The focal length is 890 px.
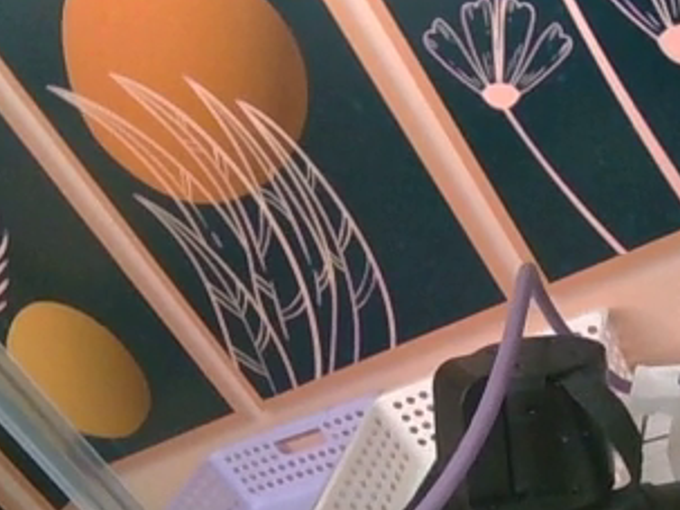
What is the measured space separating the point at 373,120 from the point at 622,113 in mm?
207

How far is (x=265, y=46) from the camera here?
767mm

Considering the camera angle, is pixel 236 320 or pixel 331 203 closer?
pixel 331 203

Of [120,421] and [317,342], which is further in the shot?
[120,421]

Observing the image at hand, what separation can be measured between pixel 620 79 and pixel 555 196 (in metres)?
0.11

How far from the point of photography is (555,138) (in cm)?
70.5

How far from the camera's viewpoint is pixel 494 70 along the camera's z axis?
0.70 metres

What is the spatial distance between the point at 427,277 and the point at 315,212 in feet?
0.38

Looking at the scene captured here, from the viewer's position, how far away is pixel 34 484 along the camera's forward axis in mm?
1058

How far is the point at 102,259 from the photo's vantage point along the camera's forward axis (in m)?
0.94

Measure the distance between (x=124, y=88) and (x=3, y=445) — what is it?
18.07 inches

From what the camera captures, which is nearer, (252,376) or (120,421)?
(252,376)

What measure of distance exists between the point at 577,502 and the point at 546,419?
36mm

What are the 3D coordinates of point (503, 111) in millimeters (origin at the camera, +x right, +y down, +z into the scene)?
(132, -115, 711)

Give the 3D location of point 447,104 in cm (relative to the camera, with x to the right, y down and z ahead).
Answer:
(8.9, -12.1, 72.8)

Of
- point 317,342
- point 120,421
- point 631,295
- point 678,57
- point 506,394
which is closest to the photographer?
point 506,394

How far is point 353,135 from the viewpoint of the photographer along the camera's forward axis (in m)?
0.77

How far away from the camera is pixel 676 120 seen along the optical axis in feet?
2.17

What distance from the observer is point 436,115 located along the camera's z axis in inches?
28.97

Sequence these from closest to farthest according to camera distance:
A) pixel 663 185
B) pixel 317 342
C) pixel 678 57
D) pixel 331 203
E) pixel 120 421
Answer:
pixel 678 57
pixel 663 185
pixel 331 203
pixel 317 342
pixel 120 421

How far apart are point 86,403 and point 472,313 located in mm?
490

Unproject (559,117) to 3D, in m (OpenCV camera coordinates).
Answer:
(0.174, -0.109, 0.696)

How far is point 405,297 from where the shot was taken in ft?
2.72
